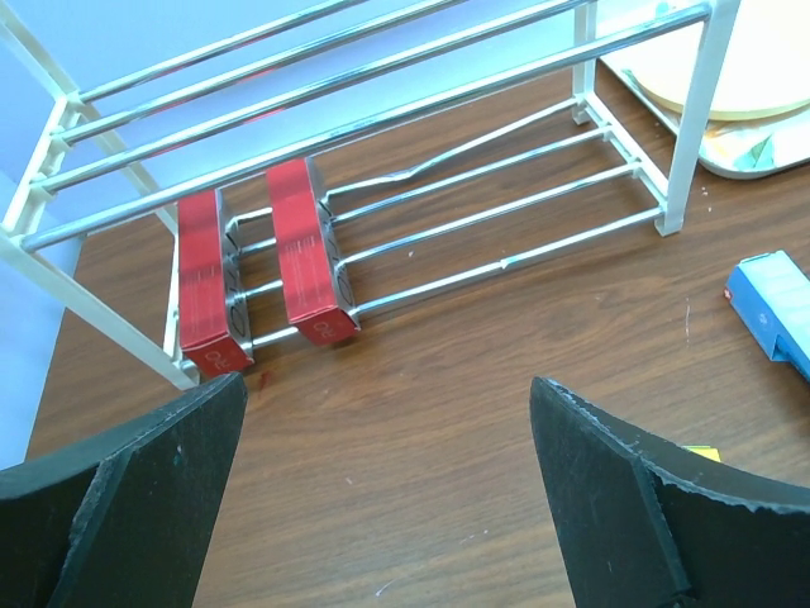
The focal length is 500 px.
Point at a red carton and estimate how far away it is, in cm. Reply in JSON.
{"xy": [215, 328], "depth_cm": 37.5}
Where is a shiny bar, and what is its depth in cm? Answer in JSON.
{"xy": [243, 38], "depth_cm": 38.5}
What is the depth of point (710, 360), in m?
0.350
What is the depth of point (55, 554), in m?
0.069
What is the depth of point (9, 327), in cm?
50.7
